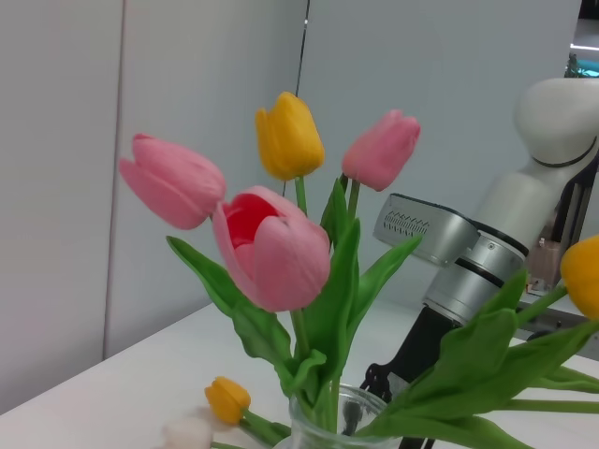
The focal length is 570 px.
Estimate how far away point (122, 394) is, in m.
0.583
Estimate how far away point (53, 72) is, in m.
0.532
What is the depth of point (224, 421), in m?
0.555
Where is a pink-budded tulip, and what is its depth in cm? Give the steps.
Location: (175, 181)
Opposite edges: (151, 209), (190, 150)
Size in the image = √((190 − 151)² + (209 − 150)²) = 71 px
Physical size ≈ 3.0 cm
Depth = focal length × physical size / size in the image = 570 × 3.0 / 71 = 24.1 cm
